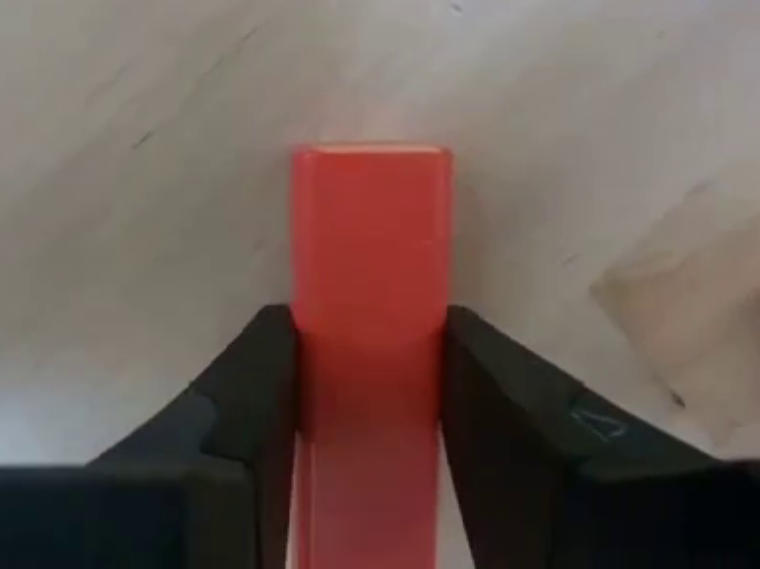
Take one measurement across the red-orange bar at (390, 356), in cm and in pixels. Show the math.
Actual size ≈ 1.9 cm
Opposite edges: (302, 356), (440, 356)
Size in the image = 440 - 302 = 138 px
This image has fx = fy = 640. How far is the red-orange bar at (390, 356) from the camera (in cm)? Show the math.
Depth = focal length × actual size / size in the image = 640 × 1.9 / 138 = 8.8 cm
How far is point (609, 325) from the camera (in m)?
0.104
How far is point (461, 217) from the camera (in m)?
0.099
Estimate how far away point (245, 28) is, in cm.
9.1
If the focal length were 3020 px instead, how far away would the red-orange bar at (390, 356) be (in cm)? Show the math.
Depth = focal length × actual size / size in the image = 3020 × 1.9 / 138 = 41.6 cm
